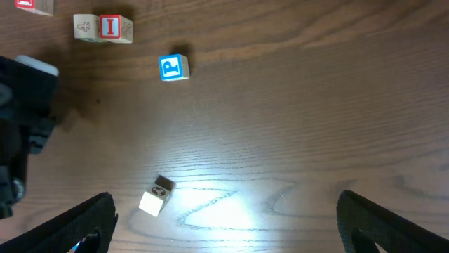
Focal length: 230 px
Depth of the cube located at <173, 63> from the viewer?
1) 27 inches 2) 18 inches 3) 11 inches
3) 11 inches

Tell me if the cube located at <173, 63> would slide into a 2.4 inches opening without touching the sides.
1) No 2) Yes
2) Yes

